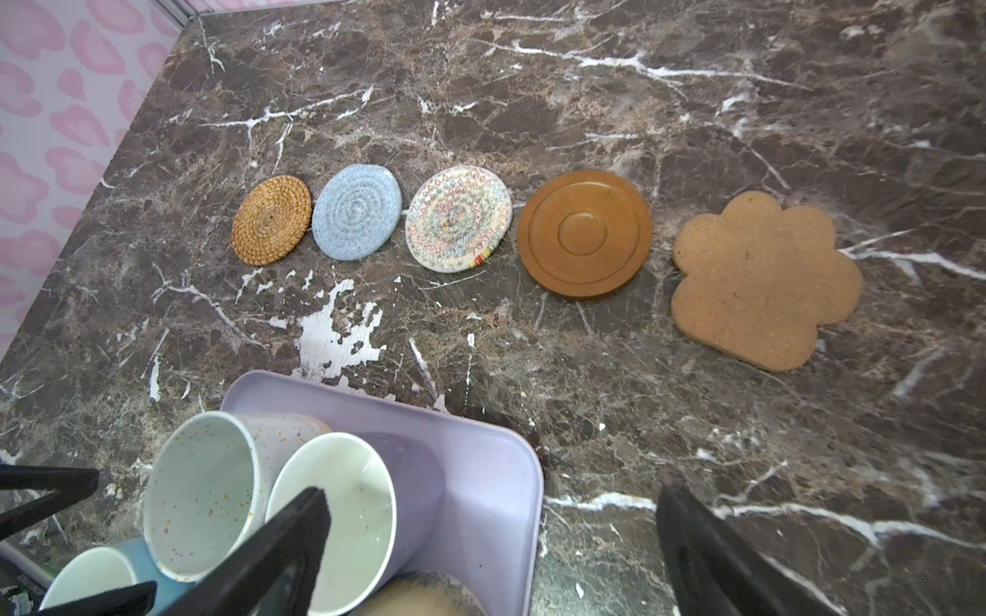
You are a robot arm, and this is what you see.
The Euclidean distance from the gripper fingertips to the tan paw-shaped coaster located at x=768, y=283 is 26.1 cm.
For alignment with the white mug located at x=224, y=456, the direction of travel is left.
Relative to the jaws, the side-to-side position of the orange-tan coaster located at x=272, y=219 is 24.1 cm to the left.
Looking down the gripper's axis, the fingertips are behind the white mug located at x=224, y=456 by 12.1 cm.
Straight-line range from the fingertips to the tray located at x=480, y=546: 19.1 cm.
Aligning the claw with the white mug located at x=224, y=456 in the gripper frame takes 19.2 cm to the left and 11.8 cm down.
